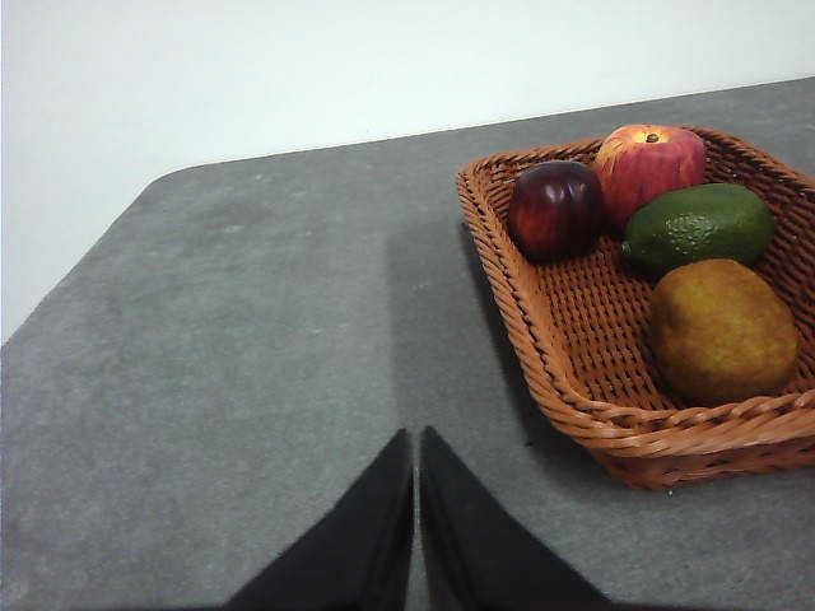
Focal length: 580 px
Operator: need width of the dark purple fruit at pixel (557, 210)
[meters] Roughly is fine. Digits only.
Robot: 0.06
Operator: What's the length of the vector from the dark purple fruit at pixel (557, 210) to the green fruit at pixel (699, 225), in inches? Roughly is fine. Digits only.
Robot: 3
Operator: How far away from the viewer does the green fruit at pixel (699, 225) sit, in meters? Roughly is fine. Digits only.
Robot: 0.32
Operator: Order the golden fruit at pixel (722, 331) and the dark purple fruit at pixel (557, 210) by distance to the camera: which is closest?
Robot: golden fruit
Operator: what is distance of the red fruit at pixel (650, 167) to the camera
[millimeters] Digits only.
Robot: 355
